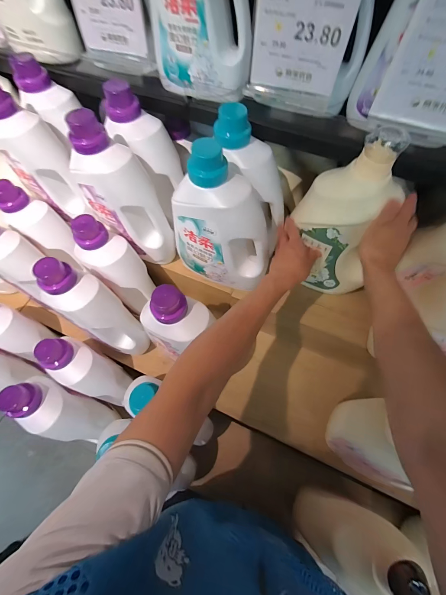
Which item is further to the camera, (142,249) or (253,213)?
(142,249)

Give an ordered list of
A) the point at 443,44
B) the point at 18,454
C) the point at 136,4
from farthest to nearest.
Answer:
the point at 18,454
the point at 136,4
the point at 443,44

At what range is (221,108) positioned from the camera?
0.46 metres

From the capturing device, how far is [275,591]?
0.29 m

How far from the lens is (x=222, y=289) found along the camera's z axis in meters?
0.69

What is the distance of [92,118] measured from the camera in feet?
1.59

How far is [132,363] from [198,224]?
0.45 m

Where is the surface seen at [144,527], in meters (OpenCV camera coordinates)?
(-0.064, 0.188, 0.221)

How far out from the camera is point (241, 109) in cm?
46.6

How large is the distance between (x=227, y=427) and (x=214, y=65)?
0.86m

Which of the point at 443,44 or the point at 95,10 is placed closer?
the point at 443,44

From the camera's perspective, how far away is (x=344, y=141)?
56.0 cm

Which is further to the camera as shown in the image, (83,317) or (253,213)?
(83,317)

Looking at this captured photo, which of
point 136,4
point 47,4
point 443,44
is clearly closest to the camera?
point 443,44

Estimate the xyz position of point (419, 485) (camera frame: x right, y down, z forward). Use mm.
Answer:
(180, 172, 248)

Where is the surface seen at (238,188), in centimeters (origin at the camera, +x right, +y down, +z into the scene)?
(2.7, -18.6, 46.0)

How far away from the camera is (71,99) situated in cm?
62.4

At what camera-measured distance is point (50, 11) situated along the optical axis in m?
0.55

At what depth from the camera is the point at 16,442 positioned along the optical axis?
151.1 cm

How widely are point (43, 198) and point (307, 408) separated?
85.7 cm

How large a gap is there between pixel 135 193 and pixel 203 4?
31.2cm

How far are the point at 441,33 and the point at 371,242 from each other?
0.888 ft

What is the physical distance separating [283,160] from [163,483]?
2.138 ft
